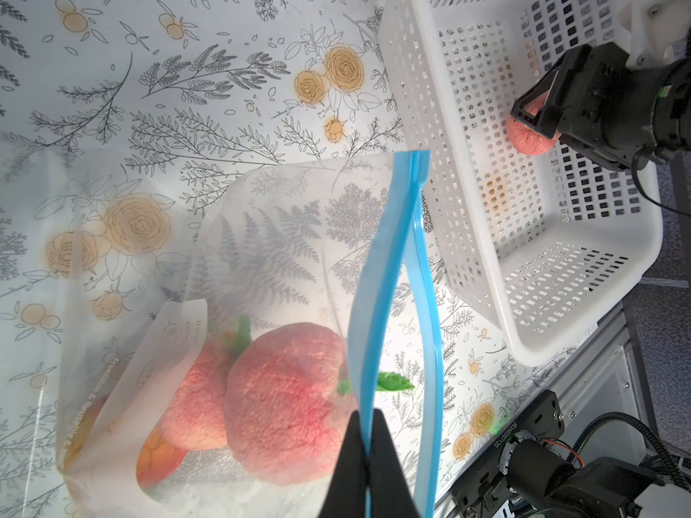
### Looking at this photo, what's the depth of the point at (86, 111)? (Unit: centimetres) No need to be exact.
21cm.

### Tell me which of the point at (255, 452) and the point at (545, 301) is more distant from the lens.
The point at (545, 301).

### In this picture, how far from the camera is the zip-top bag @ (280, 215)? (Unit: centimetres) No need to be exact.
26cm.

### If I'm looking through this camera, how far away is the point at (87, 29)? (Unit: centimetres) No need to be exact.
21cm.

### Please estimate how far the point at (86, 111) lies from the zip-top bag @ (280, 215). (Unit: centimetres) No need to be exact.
14cm.

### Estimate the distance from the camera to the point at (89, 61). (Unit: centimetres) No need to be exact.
21cm.

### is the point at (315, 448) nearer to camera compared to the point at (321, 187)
Yes.

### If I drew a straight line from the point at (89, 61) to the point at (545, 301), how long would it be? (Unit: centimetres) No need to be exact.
41cm.

